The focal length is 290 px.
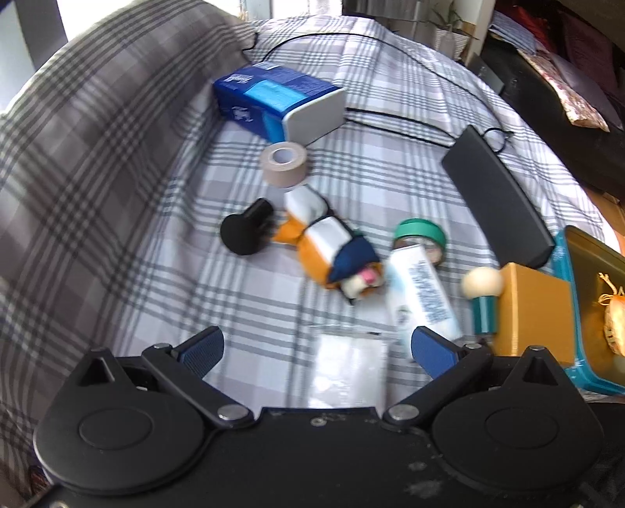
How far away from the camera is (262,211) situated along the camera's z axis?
0.831 feet

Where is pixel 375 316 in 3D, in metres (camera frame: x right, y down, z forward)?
(0.044, 0.047, 0.229)

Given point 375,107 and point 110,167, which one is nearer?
point 110,167

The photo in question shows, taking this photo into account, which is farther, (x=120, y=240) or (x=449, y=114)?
(x=449, y=114)

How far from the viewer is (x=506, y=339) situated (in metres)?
0.194

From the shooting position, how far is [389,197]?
0.953ft

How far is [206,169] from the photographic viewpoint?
311 mm

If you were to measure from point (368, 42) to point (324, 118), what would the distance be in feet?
1.032

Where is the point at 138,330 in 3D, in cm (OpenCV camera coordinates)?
(-16.0, 6.3, 21.5)

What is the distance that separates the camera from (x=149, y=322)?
0.718ft

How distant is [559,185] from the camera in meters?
0.384

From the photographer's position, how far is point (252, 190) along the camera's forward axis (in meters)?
0.295

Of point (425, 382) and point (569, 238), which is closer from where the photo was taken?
point (425, 382)

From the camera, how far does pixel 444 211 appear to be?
285mm

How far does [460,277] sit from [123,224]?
322 millimetres

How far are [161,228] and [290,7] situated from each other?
120.5cm

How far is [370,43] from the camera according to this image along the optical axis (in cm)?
46.1

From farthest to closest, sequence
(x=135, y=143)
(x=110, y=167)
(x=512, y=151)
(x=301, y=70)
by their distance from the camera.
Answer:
(x=301, y=70)
(x=512, y=151)
(x=135, y=143)
(x=110, y=167)

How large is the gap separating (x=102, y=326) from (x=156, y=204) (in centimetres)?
13.8

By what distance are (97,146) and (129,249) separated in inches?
4.17

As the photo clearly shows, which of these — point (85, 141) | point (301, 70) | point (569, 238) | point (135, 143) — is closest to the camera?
point (85, 141)

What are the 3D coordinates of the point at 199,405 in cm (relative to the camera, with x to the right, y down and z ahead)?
(-3.0, 3.6, 6.0)

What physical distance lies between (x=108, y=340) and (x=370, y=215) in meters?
0.277
